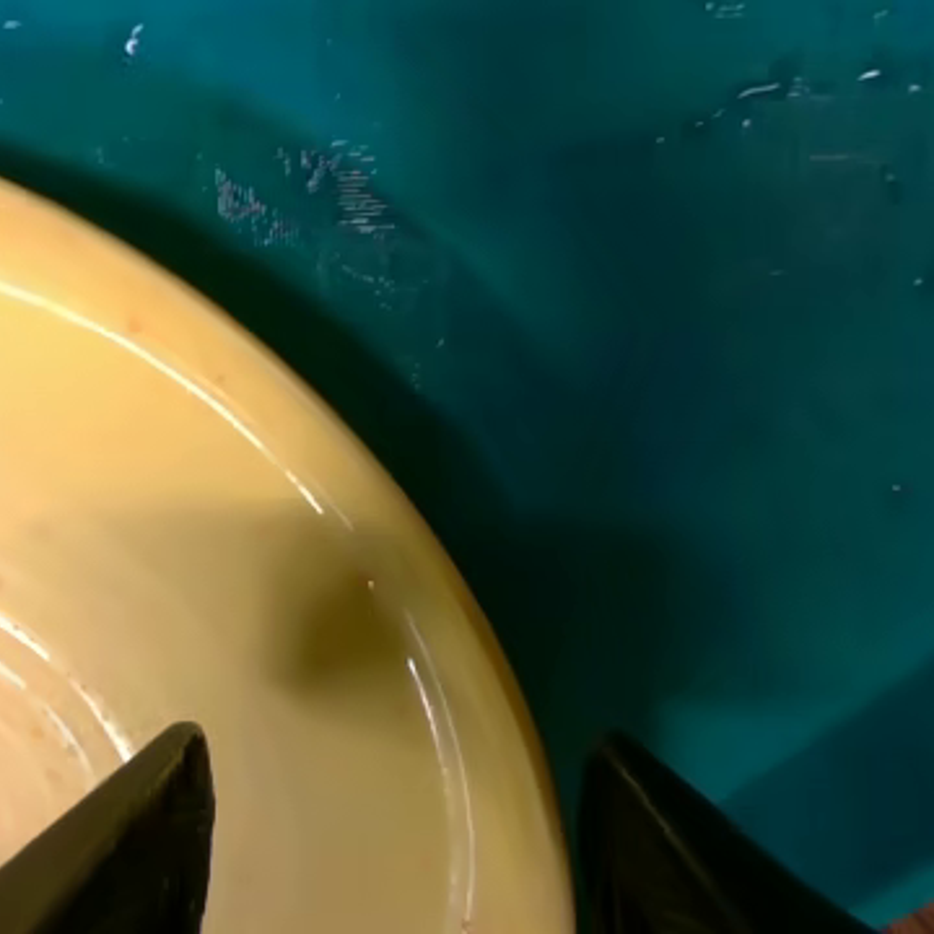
- the tray seen at (815, 390) offset from fingertips along pointing direction (centimeters): 1.7
- the tray seen at (815, 390) left or right of hand: right
- the tray seen at (815, 390) height off gripper centerline, wrist view (centimeters; count down as positive): -4.0
